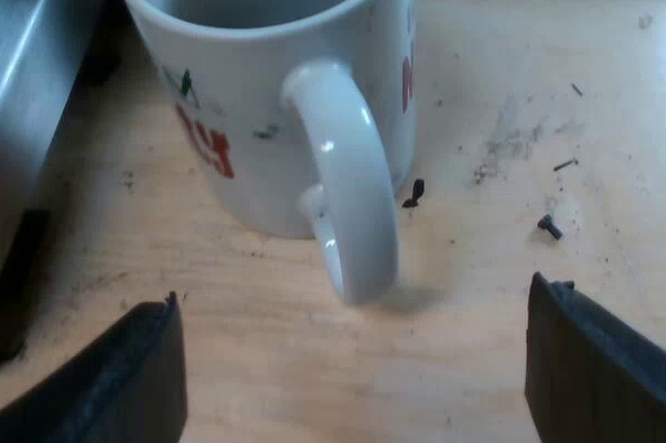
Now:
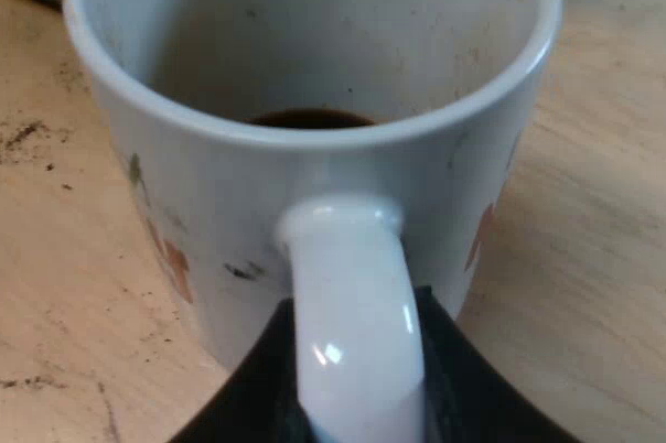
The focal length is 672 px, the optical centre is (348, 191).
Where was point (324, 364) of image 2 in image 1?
moved
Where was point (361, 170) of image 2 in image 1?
moved
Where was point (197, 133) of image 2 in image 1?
moved
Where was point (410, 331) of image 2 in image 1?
moved
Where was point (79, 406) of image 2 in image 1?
out of view
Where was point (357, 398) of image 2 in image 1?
moved
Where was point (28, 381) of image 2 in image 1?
out of view
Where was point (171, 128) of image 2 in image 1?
moved
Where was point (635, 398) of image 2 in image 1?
out of view
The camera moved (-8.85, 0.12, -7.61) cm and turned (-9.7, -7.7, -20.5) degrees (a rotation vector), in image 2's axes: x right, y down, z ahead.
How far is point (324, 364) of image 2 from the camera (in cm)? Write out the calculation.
Same point in image 1: it moved, so can't triangulate
Depth ≈ 7.9 cm
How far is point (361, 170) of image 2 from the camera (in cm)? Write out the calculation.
Same point in image 1: it moved, so can't triangulate
Depth ≈ 9.3 cm
